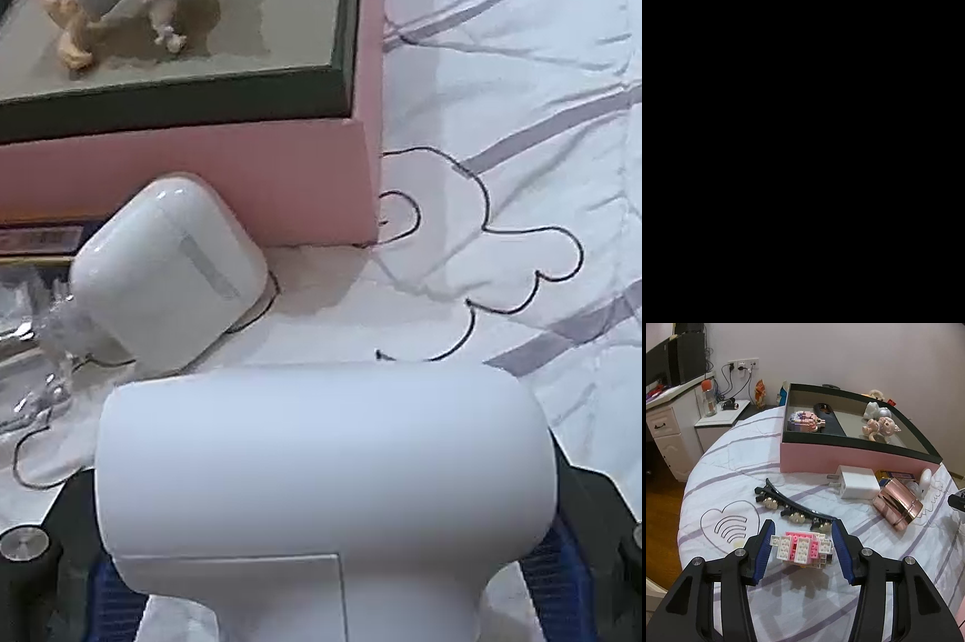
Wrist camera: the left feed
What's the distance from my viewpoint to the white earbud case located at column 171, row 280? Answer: 15.6 cm.
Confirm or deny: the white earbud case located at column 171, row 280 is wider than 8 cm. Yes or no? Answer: No.
